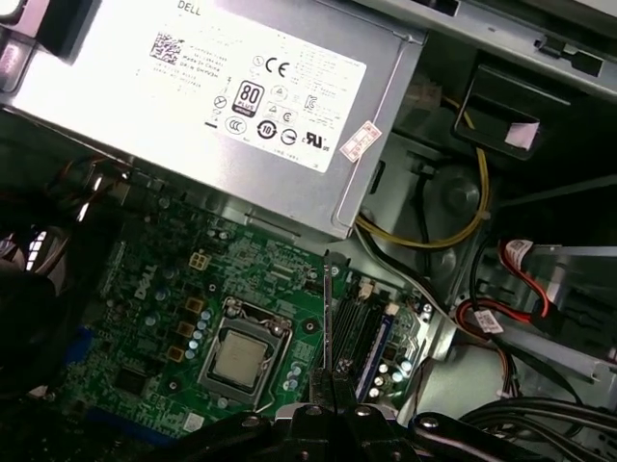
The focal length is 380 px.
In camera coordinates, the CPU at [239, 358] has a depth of 27 centimetres.
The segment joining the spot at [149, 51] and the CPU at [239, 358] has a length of 20 centimetres.
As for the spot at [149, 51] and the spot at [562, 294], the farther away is the spot at [562, 294].
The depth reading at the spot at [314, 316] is 28 centimetres.
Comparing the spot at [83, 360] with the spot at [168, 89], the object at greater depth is the spot at [83, 360].
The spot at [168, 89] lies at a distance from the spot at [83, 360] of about 23 centimetres.
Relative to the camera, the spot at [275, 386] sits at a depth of 27 centimetres.
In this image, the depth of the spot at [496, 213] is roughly 28 centimetres.
